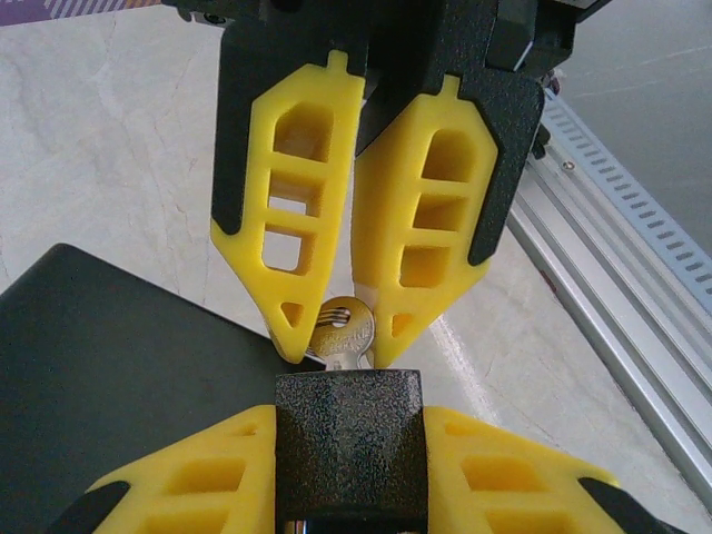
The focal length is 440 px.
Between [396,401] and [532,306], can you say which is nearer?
[396,401]

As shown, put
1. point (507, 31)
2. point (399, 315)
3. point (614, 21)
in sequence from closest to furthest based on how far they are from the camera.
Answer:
point (507, 31) < point (399, 315) < point (614, 21)

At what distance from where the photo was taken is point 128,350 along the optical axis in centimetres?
10.8

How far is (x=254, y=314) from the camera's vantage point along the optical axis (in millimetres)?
305

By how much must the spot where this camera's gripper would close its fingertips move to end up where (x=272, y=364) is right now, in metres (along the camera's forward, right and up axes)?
(0.016, -0.020, 0.011)

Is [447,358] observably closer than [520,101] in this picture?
No

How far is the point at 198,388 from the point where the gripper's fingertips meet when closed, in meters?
0.039

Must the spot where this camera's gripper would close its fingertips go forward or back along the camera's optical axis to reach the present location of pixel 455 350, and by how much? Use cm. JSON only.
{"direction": "forward", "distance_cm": 20.7}

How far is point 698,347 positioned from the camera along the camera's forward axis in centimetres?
31.1

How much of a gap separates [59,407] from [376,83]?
0.107 meters

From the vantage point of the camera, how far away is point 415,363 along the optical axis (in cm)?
29.4

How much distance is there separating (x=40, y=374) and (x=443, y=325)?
9.85 inches

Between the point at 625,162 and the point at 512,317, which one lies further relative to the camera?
the point at 625,162

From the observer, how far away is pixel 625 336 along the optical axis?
312 mm

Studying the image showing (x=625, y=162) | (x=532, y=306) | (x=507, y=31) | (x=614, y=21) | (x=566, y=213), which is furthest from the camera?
(x=614, y=21)

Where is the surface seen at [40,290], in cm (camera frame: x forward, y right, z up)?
(11.5, -8.2, -0.6)

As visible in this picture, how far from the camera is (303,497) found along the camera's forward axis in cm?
7.9

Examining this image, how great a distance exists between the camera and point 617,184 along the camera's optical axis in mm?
391

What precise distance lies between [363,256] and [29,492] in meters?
0.087

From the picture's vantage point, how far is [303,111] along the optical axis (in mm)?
84

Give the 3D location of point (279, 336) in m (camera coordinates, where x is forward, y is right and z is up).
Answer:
(0.096, -0.015, -0.015)

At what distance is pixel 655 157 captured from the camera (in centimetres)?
40.9

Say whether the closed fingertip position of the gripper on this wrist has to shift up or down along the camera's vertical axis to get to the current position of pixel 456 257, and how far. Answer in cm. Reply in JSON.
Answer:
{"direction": "up", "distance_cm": 3.8}

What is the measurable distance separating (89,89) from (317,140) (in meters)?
0.434

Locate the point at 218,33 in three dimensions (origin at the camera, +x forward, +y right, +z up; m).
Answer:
(0.477, -0.144, 0.258)

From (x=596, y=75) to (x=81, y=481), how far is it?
0.563 metres

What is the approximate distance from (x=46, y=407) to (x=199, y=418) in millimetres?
35
